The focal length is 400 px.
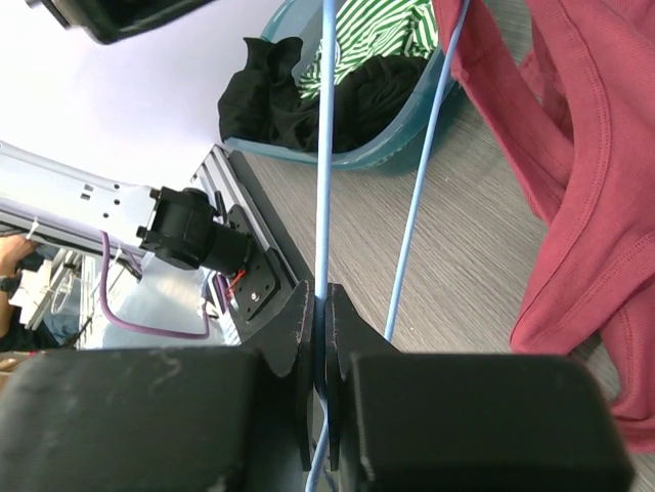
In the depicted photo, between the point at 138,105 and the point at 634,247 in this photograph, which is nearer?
the point at 634,247

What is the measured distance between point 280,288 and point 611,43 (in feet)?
1.260

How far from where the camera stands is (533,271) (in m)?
0.270

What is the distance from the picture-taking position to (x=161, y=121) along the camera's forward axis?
713mm

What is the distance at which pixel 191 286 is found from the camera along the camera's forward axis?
0.648 meters

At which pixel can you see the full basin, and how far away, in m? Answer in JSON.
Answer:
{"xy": [308, 158], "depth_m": 0.390}

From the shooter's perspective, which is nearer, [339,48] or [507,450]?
[507,450]

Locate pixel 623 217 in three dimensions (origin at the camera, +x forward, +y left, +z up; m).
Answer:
(0.242, -0.180, 0.017)

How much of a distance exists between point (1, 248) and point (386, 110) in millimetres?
1344

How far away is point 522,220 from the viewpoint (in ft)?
1.034

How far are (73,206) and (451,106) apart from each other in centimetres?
40.3

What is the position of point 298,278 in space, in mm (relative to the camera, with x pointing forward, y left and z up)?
(481, 37, -39)

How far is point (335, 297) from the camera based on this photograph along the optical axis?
12.2 cm

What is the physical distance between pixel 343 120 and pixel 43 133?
0.560 metres

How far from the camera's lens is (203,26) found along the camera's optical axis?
25.22 inches

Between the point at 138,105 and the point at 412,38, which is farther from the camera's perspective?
the point at 138,105

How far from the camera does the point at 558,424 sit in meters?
0.030

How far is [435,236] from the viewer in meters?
0.366
